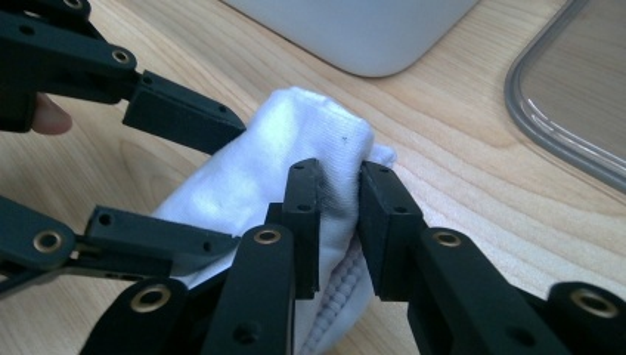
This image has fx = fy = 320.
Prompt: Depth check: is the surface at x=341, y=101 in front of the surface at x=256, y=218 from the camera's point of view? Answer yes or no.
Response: no

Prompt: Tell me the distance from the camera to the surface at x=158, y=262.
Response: approximately 9.2 cm

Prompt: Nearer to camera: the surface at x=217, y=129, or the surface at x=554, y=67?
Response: the surface at x=217, y=129

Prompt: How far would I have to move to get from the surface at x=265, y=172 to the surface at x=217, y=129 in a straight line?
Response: approximately 2.9 cm

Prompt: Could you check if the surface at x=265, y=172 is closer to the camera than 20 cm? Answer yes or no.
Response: yes

